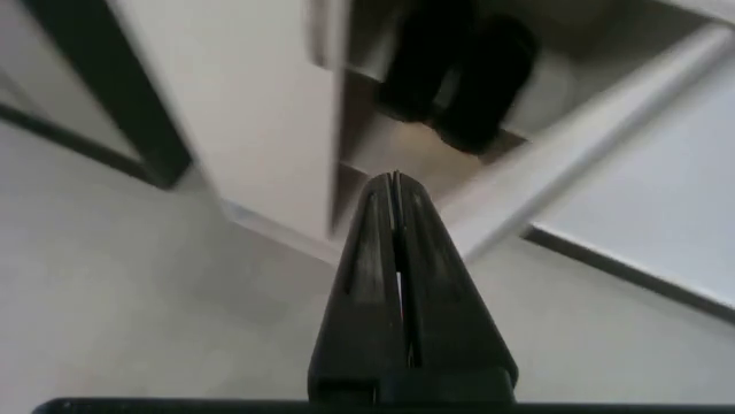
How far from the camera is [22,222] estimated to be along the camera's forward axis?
950mm

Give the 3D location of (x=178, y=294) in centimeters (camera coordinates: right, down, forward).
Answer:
(-45.2, 21.5, 90.4)

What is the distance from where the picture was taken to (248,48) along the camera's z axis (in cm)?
43.6

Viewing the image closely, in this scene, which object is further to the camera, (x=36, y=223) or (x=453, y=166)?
(x=36, y=223)

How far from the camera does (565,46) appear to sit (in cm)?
50.7

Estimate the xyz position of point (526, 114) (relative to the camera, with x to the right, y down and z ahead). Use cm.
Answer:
(20.0, -11.4, 46.6)

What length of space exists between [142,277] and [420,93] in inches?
32.39

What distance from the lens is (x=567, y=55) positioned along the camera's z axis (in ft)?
1.655

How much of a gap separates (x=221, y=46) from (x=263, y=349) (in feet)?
2.221

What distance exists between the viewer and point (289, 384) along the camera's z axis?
85.0 centimetres

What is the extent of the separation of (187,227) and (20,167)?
0.499 meters

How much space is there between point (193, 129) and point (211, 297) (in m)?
0.441

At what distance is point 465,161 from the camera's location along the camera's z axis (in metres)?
0.672

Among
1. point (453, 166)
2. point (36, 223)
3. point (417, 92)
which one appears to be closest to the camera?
point (417, 92)

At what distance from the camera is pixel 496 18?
1.586 ft

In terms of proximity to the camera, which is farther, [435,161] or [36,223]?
[36,223]

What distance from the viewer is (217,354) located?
864 millimetres

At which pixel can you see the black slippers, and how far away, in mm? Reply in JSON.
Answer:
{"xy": [459, 69], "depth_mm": 468}
